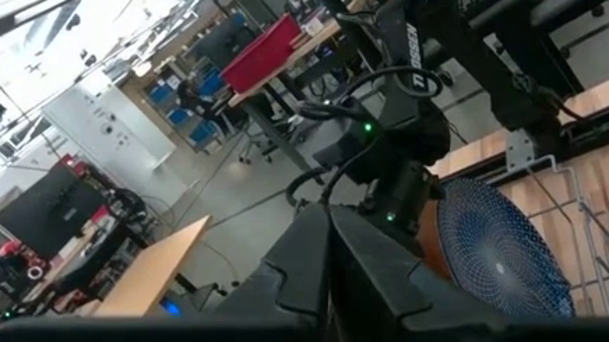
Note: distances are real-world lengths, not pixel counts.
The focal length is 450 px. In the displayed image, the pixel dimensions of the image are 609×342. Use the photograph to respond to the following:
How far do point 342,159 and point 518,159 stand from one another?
53.0cm

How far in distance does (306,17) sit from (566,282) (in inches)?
110.19

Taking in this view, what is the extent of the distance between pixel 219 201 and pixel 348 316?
5.043 meters

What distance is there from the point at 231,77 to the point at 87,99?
8.548ft

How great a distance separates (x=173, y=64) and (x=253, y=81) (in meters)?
2.755

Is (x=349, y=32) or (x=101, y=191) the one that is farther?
(x=101, y=191)

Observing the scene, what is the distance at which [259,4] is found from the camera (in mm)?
5058

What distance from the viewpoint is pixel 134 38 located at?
5.171 m

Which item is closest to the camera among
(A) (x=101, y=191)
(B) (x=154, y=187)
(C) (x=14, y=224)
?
(C) (x=14, y=224)

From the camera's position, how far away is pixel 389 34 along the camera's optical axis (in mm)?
581

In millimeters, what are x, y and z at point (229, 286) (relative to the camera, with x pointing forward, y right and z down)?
(3349, -551, 845)

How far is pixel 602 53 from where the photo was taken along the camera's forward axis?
2.442 meters

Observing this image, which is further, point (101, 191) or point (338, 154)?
point (101, 191)

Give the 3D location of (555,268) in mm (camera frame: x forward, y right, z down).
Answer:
(566, 303, 118)

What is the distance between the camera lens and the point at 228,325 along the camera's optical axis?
3.5 centimetres

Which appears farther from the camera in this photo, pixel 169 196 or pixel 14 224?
pixel 169 196

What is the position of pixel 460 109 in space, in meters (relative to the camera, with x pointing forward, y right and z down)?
(3.061, 1.043, -0.415)

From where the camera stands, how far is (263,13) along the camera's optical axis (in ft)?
16.693

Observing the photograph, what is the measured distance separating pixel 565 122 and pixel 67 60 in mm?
4894

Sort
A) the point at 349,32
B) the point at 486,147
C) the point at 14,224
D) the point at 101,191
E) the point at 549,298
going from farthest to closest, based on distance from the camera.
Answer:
the point at 101,191
the point at 14,224
the point at 349,32
the point at 486,147
the point at 549,298

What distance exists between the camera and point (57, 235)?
2835mm

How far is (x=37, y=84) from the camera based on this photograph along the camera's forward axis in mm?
4345

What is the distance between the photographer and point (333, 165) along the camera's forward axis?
1.464 feet
